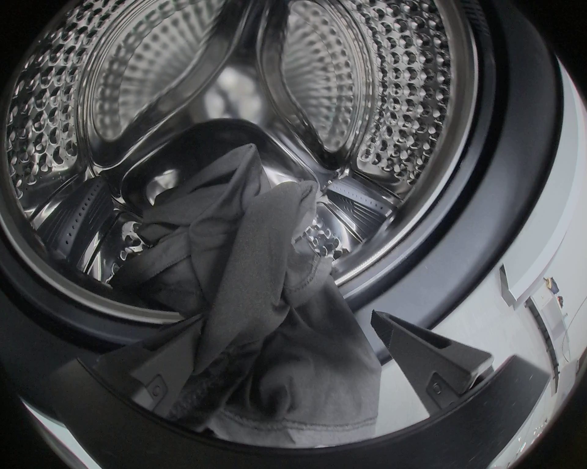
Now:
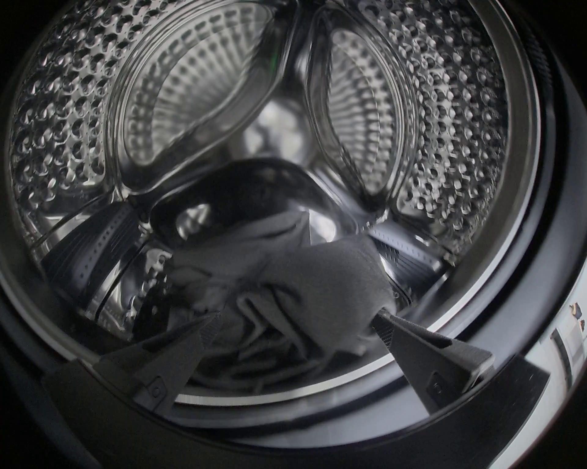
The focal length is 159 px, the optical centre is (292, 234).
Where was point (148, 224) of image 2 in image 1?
[120, 198]
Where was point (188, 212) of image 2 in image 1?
[156, 179]
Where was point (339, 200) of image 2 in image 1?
[300, 160]
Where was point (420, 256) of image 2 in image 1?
[372, 204]
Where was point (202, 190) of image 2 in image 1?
[167, 156]
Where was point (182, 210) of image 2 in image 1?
[150, 178]
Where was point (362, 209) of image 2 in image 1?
[322, 168]
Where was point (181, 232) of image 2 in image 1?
[151, 201]
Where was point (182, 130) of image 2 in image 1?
[146, 103]
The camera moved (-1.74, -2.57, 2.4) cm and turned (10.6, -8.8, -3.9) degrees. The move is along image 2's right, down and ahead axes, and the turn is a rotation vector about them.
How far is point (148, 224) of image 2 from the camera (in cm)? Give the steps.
In image 1: (120, 198)
Lens distortion: too large to triangulate
Estimated depth ≈ 19.3 cm
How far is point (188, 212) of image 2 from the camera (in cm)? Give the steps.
In image 1: (156, 179)
Lens distortion: too large to triangulate
Estimated depth ≈ 21.6 cm
